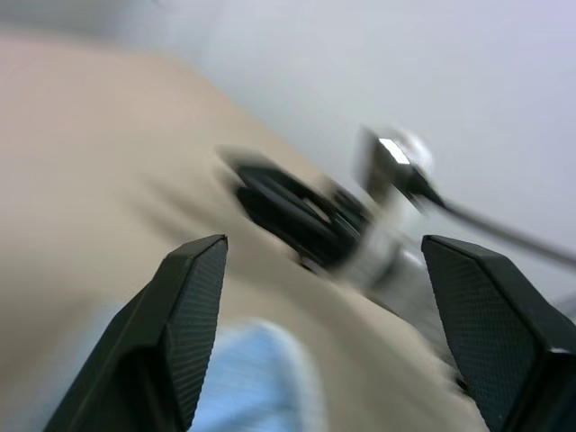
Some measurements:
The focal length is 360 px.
the surface at (x=482, y=319) camera distance = 7 cm
camera-to-surface at (x=167, y=303) distance = 7 cm
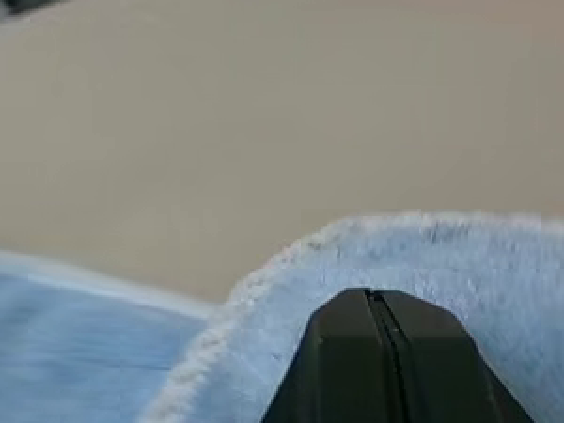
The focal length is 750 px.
the surface at (x=429, y=275) camera distance = 11 cm
camera-to-surface at (x=348, y=354) distance = 7 cm
